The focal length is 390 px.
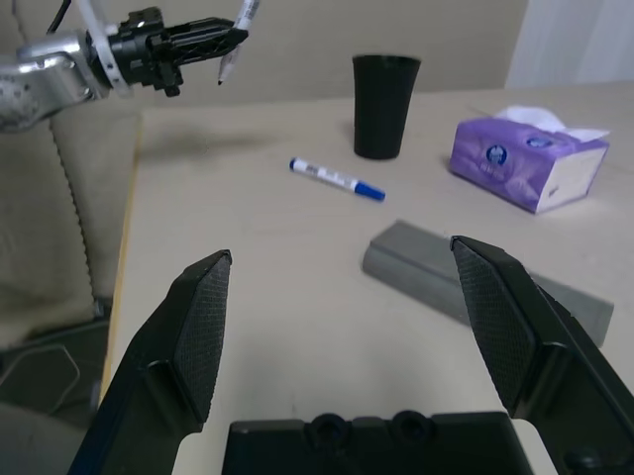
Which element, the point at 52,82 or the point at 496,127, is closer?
the point at 52,82

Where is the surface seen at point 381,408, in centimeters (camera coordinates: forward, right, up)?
(21.0, 3.8, -9.2)

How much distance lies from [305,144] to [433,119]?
24.7cm

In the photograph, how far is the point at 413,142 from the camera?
1.822 ft

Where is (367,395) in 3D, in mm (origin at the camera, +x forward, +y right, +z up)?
(216, 31, -88)

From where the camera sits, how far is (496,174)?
41.1 centimetres

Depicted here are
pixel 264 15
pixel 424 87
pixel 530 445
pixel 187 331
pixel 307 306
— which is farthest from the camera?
pixel 424 87

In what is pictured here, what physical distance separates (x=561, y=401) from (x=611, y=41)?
1288 mm

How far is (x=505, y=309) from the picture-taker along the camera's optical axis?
0.301 feet

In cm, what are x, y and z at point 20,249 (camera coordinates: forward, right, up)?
(109.3, -82.5, -3.4)

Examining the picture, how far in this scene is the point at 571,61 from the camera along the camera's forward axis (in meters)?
1.09

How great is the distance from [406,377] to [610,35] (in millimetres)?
1212

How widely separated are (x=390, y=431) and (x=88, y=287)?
4.503 feet

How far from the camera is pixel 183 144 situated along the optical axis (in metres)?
0.54

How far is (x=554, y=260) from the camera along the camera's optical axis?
324 mm

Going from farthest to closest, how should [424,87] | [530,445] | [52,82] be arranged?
[424,87] → [52,82] → [530,445]

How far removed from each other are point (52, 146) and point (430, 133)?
0.95 m

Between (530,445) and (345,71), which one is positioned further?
(345,71)

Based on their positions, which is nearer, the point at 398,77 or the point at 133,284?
the point at 133,284

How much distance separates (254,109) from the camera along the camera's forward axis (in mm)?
684

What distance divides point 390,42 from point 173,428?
120.0cm

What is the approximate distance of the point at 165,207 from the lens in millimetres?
391

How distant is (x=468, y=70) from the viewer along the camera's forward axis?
1.23m
